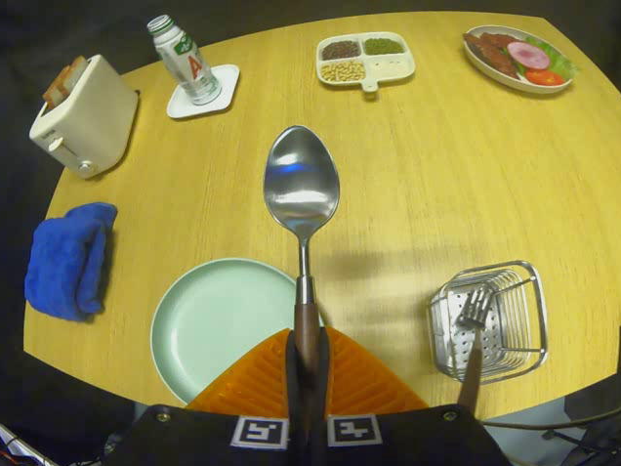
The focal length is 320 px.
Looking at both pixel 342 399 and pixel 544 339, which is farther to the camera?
pixel 544 339

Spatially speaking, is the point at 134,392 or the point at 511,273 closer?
the point at 511,273

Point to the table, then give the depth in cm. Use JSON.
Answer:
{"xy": [460, 166], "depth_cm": 34.4}

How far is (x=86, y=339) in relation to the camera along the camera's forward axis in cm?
35.3

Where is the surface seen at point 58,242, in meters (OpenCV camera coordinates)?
(-0.356, 0.029, 0.337)

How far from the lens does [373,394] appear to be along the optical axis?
0.299 feet

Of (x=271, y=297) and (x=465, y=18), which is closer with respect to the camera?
(x=271, y=297)

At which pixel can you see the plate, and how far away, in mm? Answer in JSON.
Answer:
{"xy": [211, 321], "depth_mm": 333}

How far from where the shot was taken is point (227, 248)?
37.5 cm

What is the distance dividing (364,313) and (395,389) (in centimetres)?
22.0

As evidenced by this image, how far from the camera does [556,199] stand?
292 millimetres

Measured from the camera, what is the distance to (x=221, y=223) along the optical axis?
39.1 cm

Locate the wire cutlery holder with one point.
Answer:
(509,303)

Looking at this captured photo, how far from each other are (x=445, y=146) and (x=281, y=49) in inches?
16.22

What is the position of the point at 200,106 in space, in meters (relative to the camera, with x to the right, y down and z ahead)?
(-0.195, -0.249, 0.487)

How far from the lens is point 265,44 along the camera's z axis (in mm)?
549

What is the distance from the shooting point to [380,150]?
15.03 inches

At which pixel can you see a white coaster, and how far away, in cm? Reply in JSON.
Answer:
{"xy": [225, 86], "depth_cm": 49.8}

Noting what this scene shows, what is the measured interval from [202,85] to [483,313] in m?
0.55

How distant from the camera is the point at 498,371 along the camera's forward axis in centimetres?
23.4

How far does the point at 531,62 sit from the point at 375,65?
0.909 feet
